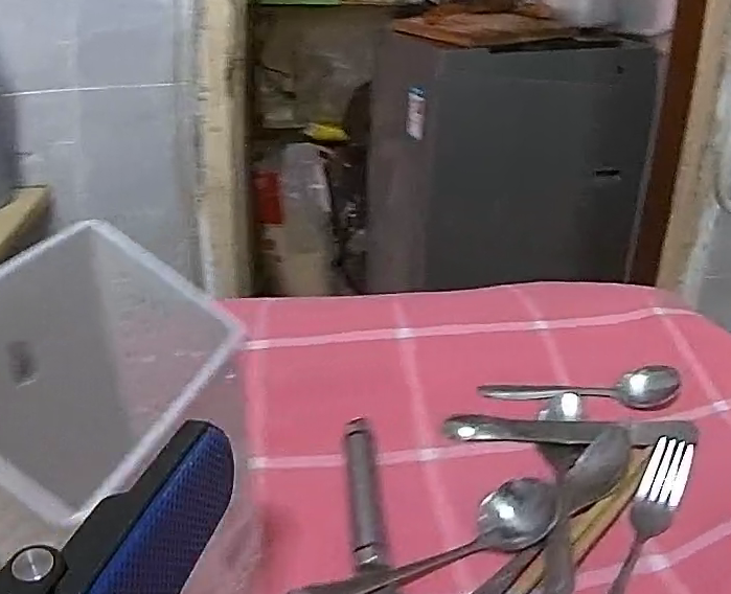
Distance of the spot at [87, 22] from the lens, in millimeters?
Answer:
666 millimeters.
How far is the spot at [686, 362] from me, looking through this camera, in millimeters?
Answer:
427 millimeters.
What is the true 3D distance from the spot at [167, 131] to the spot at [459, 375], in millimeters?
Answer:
509 millimeters.
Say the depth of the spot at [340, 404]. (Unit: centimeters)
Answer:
40.9 centimeters.
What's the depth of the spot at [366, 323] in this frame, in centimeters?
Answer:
47.2 centimeters.
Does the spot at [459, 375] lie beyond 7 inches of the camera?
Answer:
Yes.
